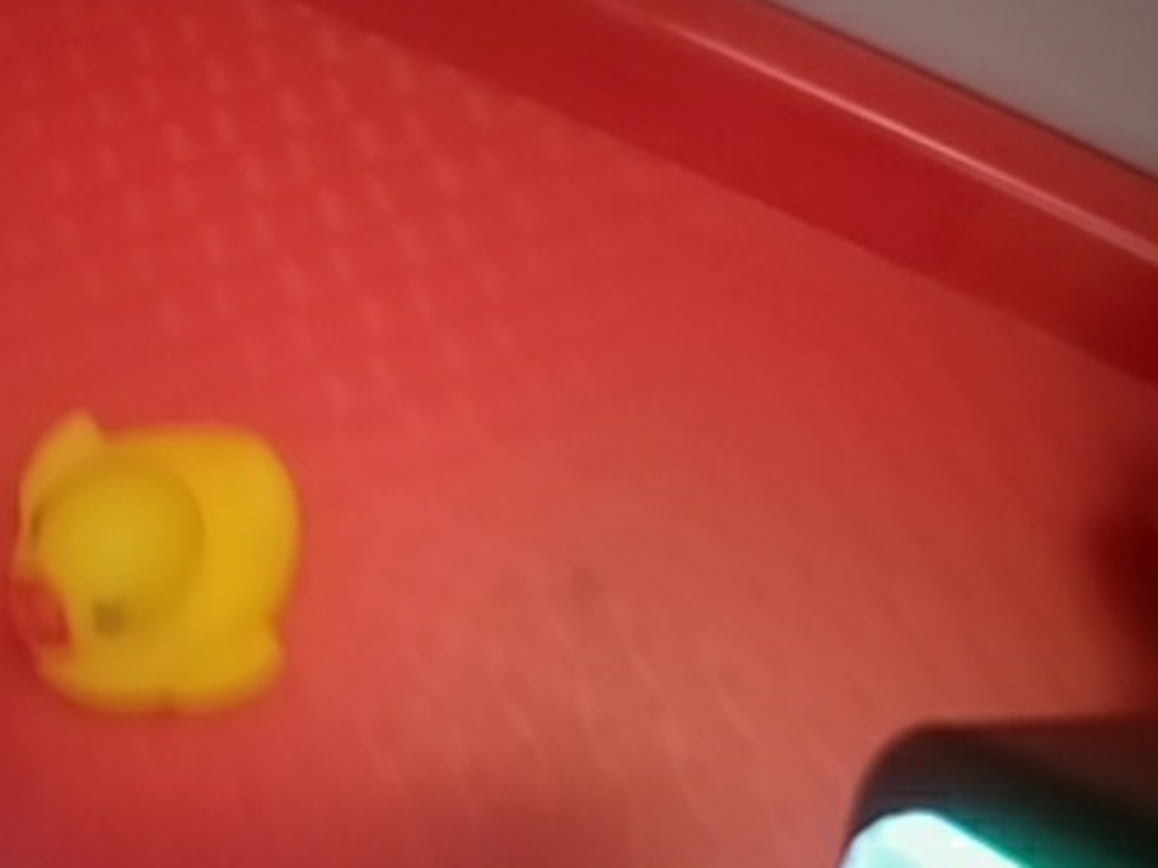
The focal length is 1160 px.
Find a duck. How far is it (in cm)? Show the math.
Pixel: (152, 565)
Opposite edges: (141, 707), (167, 428)
Span in pixels = sqrt((167 - 141)**2 + (707 - 428)**2) = 280 px
Real span ~ 3.2 cm
Depth = focal length * real span / span in pixels = 1160 * 3.2 / 280 = 13.3 cm
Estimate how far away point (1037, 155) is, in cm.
14.4
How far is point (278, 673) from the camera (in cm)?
13.6
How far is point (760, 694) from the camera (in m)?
0.139
